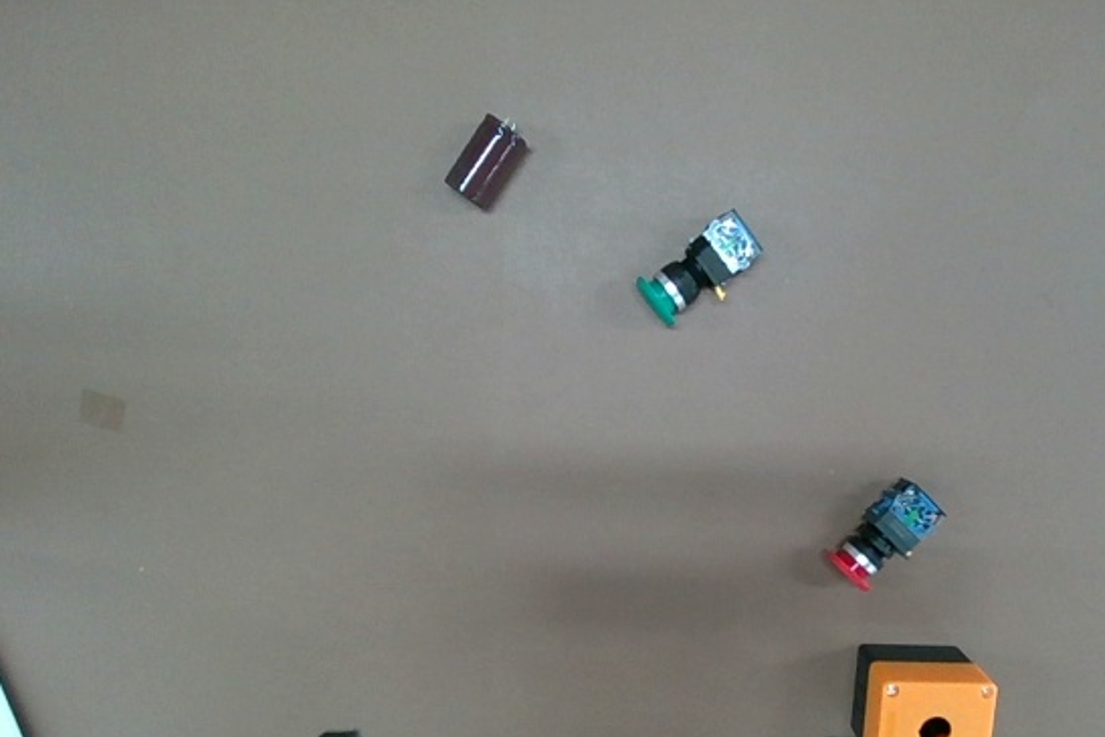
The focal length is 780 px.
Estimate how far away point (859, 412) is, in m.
0.541
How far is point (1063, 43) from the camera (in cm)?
49.6
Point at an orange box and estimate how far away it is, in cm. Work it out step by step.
Location: (922, 699)
Edge pixels: (853, 710), (994, 714)
Span in the image = sqrt((994 - 853)^2 + (714 - 710)^2) = 141 px
Physical span ≈ 9.3 cm
Distance = focal length * physical span / span in the image = 780 * 9.3 / 141 = 51.4 cm
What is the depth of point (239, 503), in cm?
55.2
